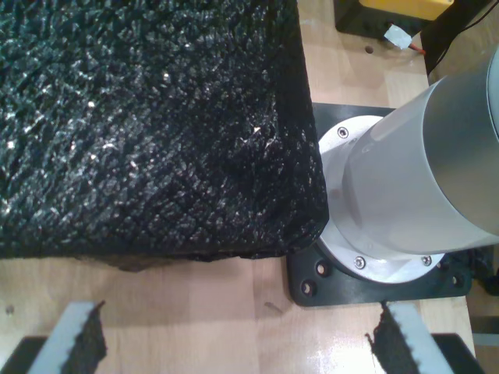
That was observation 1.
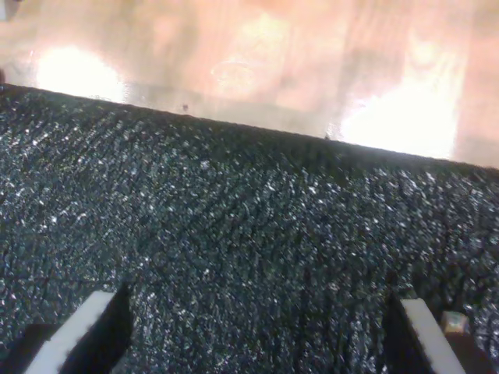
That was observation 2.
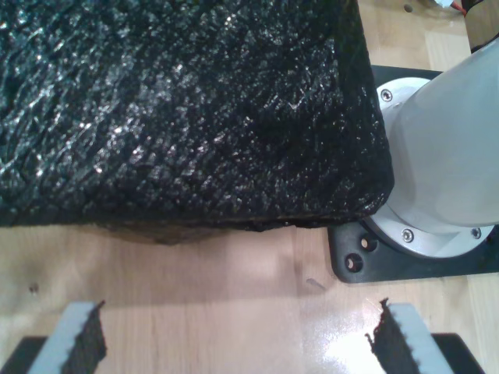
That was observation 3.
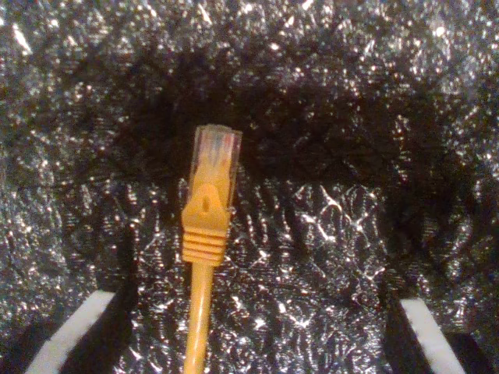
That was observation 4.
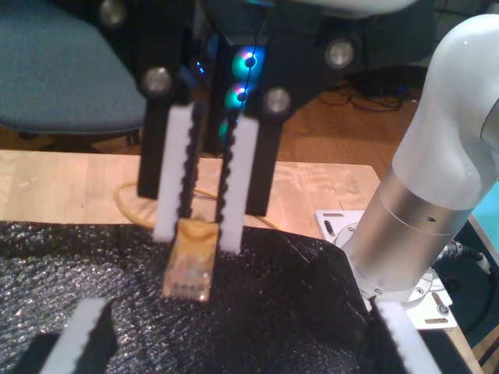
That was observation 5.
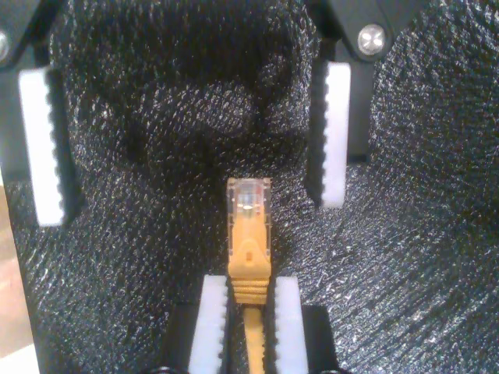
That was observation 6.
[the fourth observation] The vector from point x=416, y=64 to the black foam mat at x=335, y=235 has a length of 0.051 meters.
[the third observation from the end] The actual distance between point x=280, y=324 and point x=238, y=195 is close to 0.044 meters.
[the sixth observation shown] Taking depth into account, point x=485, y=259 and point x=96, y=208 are 0.316 meters apart.
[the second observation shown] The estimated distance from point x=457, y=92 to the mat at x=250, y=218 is 0.178 meters.
